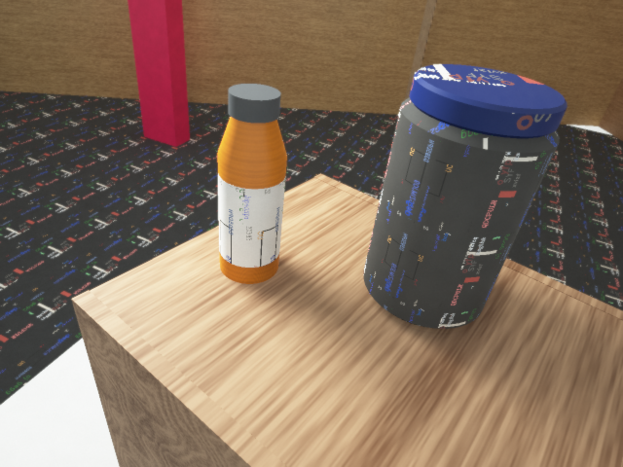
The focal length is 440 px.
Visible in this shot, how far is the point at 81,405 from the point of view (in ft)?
2.291

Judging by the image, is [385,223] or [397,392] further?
[385,223]

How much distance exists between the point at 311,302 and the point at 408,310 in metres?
0.064

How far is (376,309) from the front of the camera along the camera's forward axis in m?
0.299

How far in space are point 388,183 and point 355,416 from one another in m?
0.133

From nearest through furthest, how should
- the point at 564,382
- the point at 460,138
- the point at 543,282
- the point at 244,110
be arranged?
the point at 460,138, the point at 244,110, the point at 564,382, the point at 543,282

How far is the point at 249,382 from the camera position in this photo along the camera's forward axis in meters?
0.241

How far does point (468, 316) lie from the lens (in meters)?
0.282

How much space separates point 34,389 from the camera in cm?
71.2

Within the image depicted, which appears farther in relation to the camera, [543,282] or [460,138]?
[543,282]

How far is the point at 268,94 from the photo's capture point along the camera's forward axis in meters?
0.249

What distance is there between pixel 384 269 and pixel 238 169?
11.0 centimetres

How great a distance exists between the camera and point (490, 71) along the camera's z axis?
260 mm

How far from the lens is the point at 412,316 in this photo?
0.280 metres

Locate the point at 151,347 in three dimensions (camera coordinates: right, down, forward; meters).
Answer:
(-0.093, 0.066, 0.253)

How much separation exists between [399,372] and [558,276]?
233.6 centimetres

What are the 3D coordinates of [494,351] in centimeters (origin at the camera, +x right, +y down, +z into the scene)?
(11.6, 7.5, 27.9)
